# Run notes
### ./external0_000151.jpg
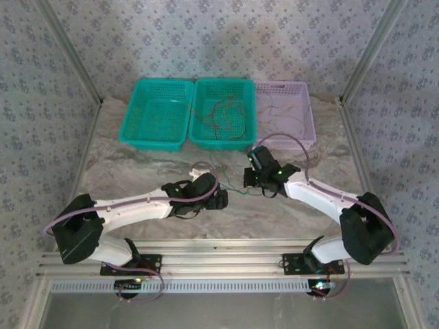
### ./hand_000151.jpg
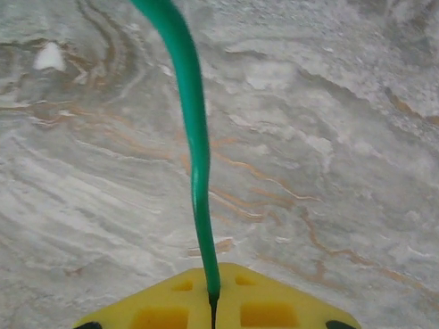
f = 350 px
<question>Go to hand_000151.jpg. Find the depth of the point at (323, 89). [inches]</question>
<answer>6.7</answer>
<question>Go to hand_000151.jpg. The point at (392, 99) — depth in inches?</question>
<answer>6.4</answer>
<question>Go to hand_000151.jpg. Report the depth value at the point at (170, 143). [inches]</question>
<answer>7.3</answer>
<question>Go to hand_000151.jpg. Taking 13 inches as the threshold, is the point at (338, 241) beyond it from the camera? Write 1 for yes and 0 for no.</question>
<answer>0</answer>
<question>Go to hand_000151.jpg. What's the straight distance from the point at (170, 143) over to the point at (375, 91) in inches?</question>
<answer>4.1</answer>
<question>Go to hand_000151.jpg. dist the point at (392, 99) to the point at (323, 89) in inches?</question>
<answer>1.2</answer>
